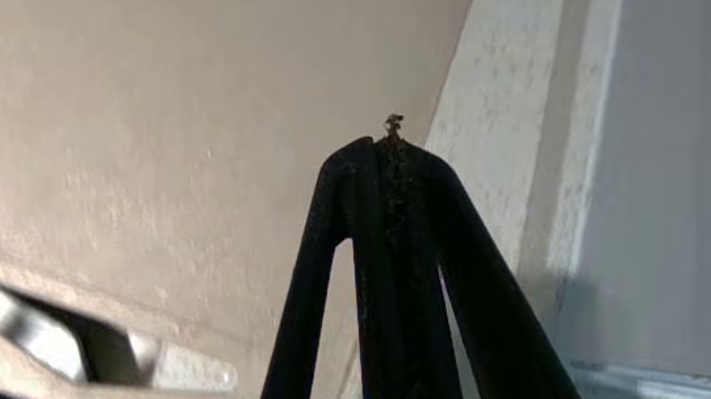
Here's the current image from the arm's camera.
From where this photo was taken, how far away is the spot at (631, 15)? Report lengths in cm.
Roughly 41.9 cm from the viewpoint.

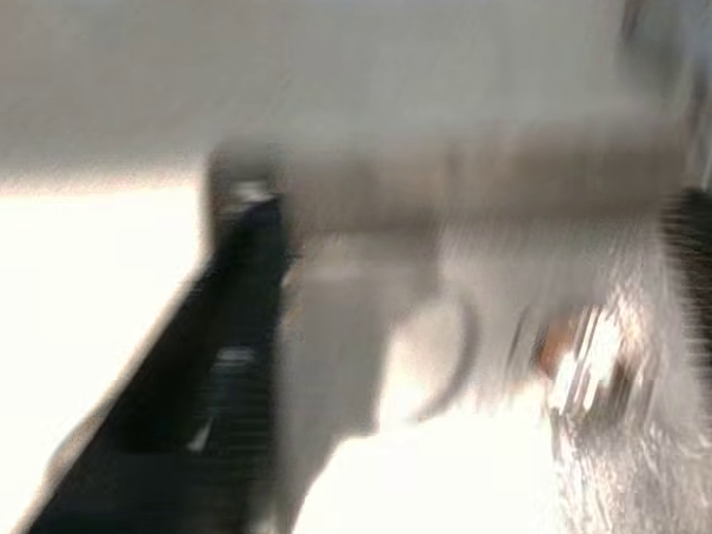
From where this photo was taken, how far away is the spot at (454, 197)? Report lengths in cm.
Roughly 38.7 cm from the viewpoint.

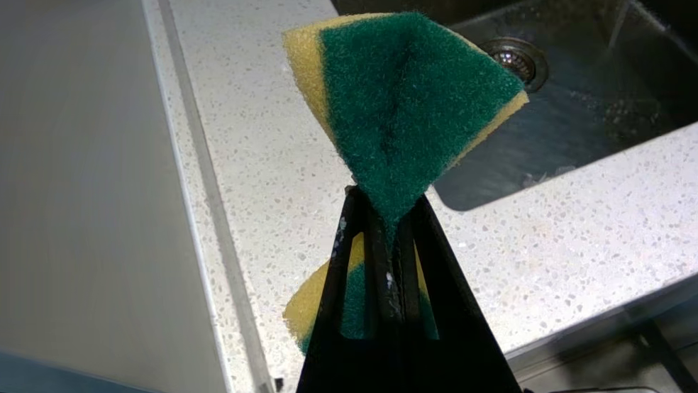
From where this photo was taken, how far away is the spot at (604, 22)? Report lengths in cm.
Roughly 70.0 cm from the viewpoint.

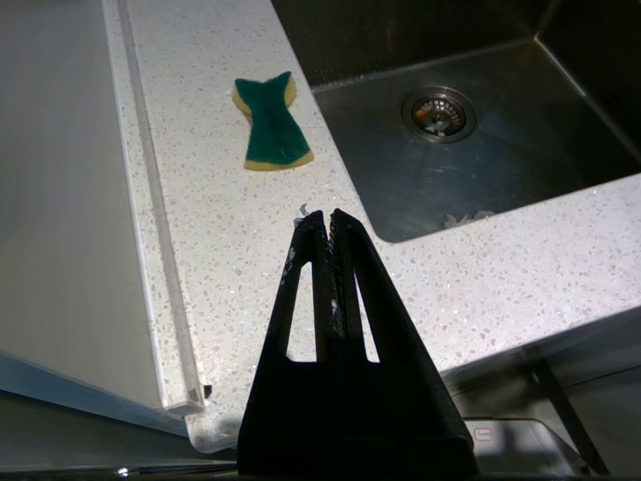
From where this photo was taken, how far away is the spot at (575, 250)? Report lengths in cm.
Roughly 33.2 cm from the viewpoint.

